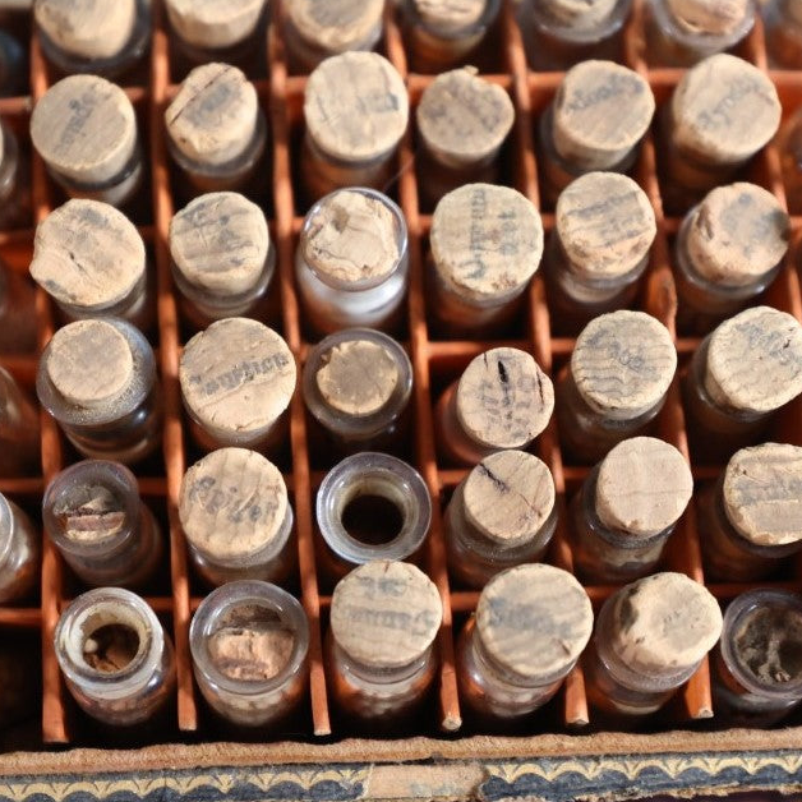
The cork stopper at (236, 377) width?
12 mm or so.
How far does the cork stopper at (236, 377) lie from the point of view of this shot?
The cork stopper at (236, 377) sits about 238 mm away.
